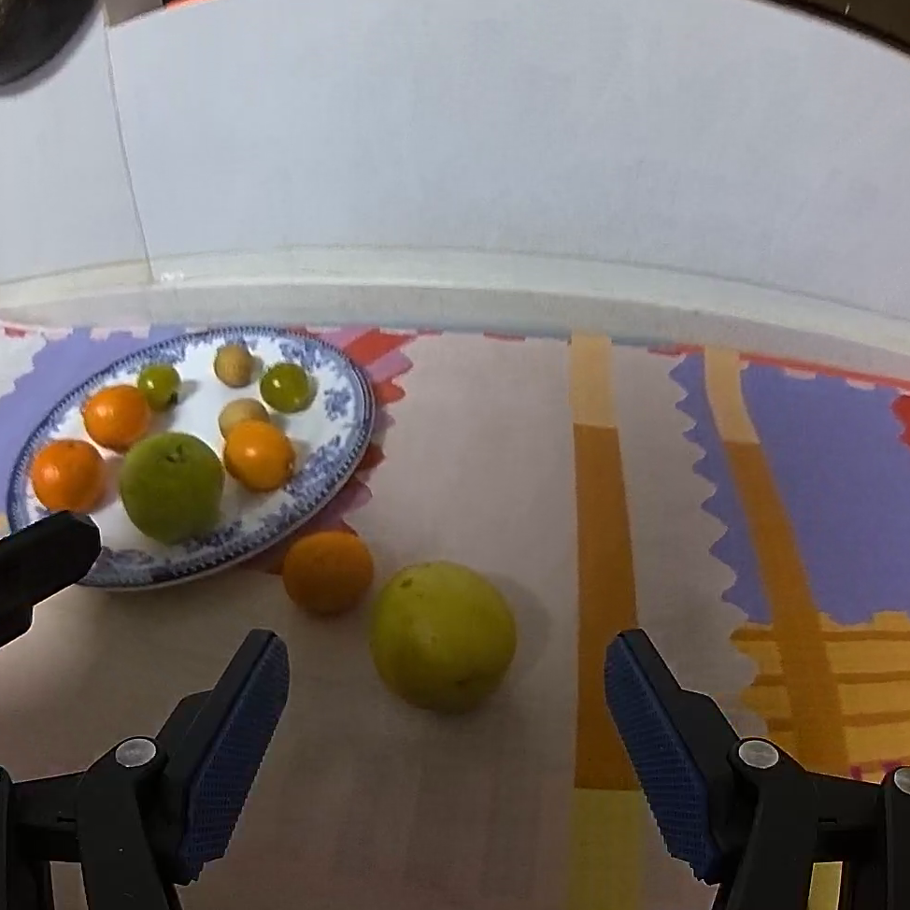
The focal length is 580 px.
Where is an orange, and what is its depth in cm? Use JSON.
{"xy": [326, 570], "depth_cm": 20.8}
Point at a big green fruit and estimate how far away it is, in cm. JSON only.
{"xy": [440, 624], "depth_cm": 17.0}
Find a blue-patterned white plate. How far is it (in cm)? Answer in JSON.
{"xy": [332, 434], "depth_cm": 28.8}
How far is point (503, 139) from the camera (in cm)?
28.7
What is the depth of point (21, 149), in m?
0.30
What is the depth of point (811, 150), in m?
0.25
